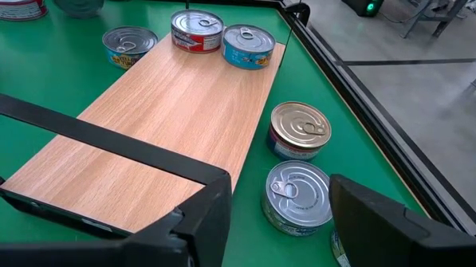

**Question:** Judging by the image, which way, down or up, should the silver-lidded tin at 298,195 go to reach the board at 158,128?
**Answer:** Up

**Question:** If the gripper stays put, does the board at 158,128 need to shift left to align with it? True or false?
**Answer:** False

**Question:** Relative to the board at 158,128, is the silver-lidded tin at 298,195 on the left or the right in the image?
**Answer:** Right

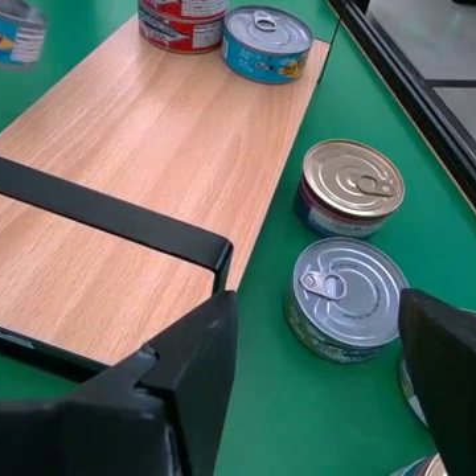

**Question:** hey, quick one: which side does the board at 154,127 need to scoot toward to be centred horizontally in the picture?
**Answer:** Right

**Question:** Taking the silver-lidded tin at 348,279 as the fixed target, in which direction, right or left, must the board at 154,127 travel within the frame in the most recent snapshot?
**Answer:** Right

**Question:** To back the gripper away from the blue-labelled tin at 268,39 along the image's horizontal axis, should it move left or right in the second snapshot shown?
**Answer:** Right

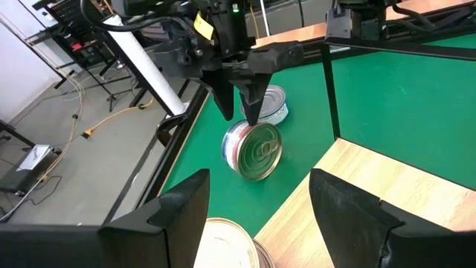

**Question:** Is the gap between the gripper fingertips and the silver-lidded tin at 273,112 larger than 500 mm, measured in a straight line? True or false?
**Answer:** False

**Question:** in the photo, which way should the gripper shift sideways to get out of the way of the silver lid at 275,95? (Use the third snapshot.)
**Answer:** Left

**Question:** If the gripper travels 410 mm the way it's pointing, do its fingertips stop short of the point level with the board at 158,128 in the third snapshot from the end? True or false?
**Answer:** False

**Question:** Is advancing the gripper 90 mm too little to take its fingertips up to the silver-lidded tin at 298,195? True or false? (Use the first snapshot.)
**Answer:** True

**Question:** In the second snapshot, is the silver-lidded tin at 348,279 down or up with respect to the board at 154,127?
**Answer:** Down

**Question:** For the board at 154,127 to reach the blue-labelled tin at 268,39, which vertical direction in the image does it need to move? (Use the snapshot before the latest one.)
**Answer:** Up

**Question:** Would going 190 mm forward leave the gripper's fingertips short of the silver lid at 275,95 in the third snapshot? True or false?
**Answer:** True

